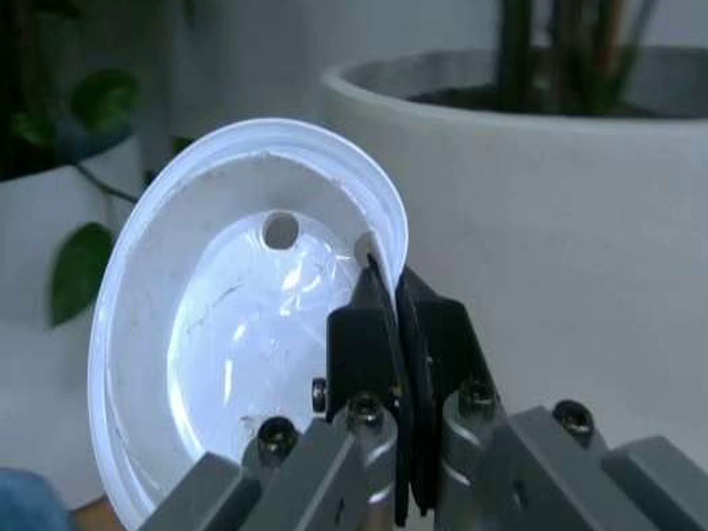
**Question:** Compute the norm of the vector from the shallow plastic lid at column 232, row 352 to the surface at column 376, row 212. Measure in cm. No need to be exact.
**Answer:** 7 cm

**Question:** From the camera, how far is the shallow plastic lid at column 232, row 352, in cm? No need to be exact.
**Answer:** 16 cm

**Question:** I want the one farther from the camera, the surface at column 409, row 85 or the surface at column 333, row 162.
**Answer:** The surface at column 409, row 85

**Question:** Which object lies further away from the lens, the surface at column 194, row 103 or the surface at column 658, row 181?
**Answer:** The surface at column 194, row 103

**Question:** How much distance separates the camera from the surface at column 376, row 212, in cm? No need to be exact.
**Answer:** 16 cm

